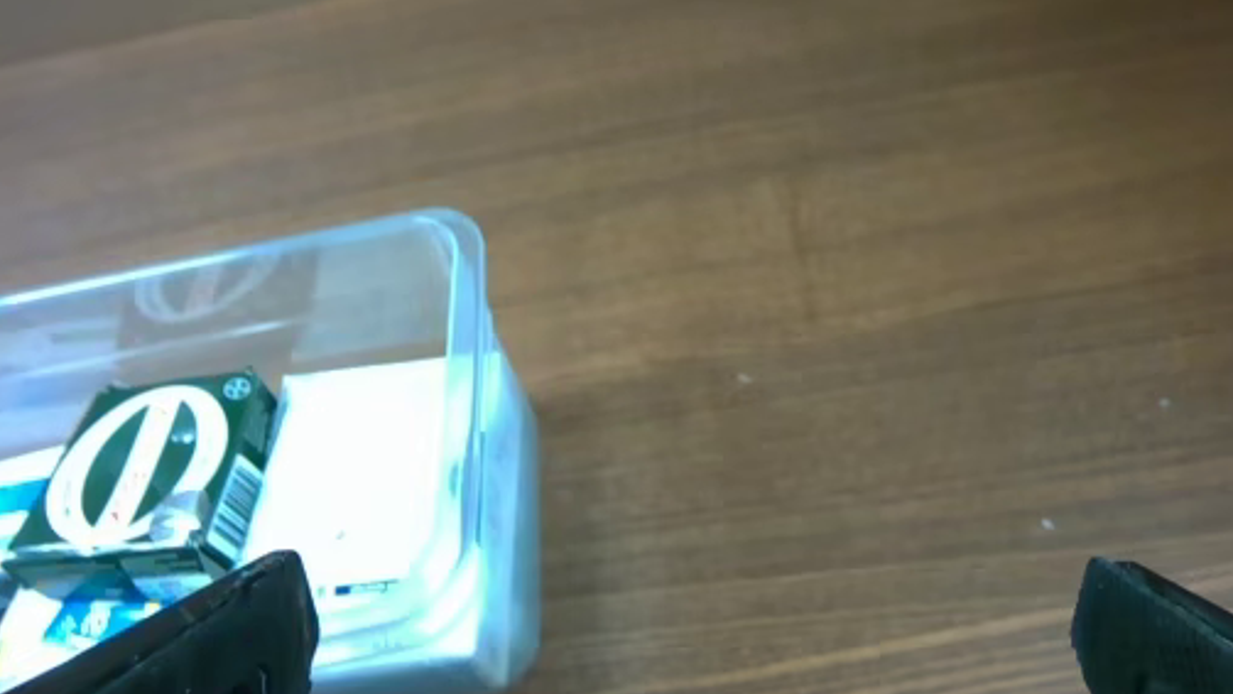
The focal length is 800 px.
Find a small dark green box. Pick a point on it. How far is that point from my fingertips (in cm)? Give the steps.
Where the fingertips would meet: at (714, 593), depth ≈ 9.5 cm
Small dark green box: at (138, 521), depth ≈ 23.9 cm
Forward = object depth − fingertip depth = 23.9 − 9.5 = 14.4 cm
Right of the fingertips ≈ -17.5 cm
Down from the fingertips ≈ 3.2 cm
Total distance = √(forward² + right² + down²) = √(14.4² + (-17.5)² + 3.2²) = 22.9 cm
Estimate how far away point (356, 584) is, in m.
0.23
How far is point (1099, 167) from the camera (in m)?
0.37
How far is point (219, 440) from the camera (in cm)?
25.5
